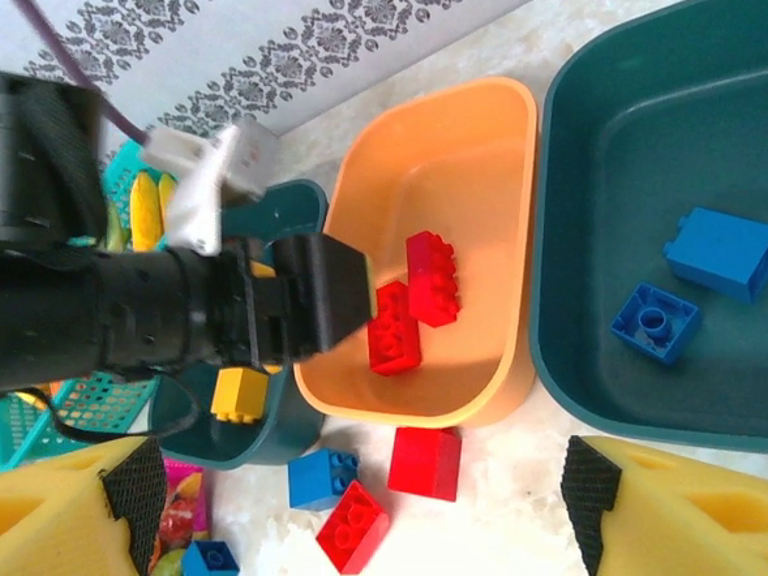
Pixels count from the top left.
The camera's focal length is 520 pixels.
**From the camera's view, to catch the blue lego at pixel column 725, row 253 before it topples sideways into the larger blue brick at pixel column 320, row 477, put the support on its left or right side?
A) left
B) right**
A

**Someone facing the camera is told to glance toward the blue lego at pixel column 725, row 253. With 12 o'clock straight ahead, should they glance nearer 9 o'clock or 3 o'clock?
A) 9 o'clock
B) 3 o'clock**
A

